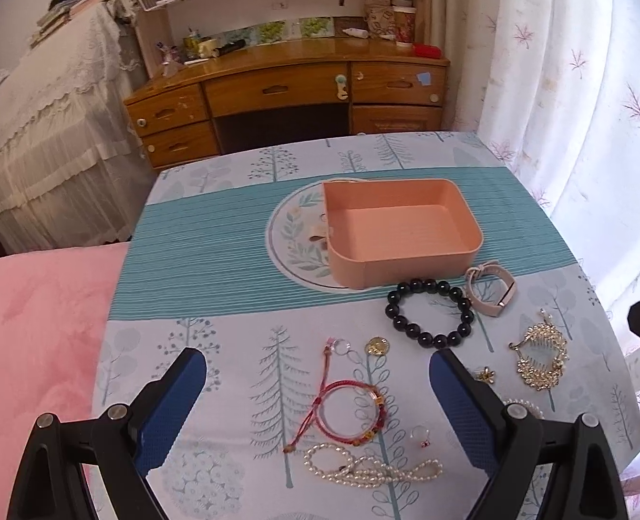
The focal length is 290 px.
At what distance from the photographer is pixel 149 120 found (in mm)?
890

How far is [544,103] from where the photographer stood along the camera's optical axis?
1.313ft

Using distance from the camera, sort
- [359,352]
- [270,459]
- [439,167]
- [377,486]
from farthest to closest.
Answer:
1. [439,167]
2. [359,352]
3. [270,459]
4. [377,486]

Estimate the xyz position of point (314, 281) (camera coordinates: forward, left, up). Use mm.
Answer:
(332, 7, -24)

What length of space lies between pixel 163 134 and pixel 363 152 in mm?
877

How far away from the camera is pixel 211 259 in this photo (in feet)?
1.20

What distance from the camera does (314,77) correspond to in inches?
32.65

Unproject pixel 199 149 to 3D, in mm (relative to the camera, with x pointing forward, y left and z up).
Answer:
(1027, 471, 436)

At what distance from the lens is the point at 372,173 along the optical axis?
45.2 cm

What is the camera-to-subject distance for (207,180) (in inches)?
18.94

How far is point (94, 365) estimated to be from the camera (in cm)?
39.8

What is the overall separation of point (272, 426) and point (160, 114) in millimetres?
1098

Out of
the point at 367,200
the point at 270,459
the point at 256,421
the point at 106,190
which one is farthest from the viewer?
the point at 106,190

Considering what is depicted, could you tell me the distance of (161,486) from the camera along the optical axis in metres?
0.19

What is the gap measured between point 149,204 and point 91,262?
0.964 ft

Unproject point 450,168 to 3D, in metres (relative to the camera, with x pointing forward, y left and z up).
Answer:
(0.452, -0.224, 0.159)

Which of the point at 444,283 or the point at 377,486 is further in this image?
the point at 444,283

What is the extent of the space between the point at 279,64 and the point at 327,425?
97.1 cm

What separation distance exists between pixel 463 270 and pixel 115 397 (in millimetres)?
429

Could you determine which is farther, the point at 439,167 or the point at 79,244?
the point at 79,244

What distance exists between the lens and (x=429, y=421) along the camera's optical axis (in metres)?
0.22

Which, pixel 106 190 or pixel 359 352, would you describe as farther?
pixel 106 190

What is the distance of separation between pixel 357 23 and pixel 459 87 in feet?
2.25
